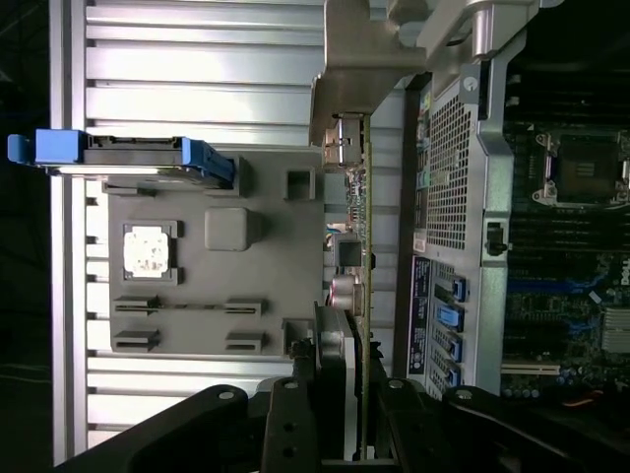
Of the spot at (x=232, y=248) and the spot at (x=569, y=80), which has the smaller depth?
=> the spot at (x=232, y=248)
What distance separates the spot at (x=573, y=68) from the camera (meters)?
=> approx. 0.365 metres
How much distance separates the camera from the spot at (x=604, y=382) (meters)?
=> approx. 0.391 metres
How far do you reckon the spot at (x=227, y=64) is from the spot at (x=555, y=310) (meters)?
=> approx. 0.413 metres
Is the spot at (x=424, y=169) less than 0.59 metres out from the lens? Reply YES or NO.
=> YES
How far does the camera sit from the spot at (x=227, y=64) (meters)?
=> approx. 0.388 metres
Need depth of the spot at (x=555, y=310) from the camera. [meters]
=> approx. 0.386 metres
